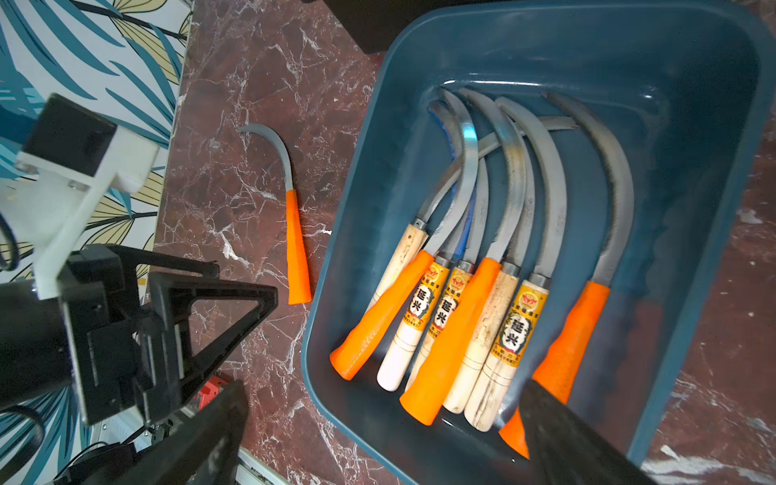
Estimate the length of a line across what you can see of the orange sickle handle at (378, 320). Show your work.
True size ~ 14.5 cm
Edge pixels: (337, 371), (431, 255)
Size in pixels = sqrt((431 - 337)**2 + (371 - 255)**2) = 149 px
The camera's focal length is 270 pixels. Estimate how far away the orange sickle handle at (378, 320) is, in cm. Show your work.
Depth = focal length * true size / size in pixels = 270 * 14.5 / 149 = 26.3 cm
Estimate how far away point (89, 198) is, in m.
0.142
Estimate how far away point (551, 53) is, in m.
0.226
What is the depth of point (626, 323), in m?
0.203
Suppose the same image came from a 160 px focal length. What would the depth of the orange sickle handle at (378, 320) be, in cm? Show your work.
Depth = focal length * true size / size in pixels = 160 * 14.5 / 149 = 15.6 cm
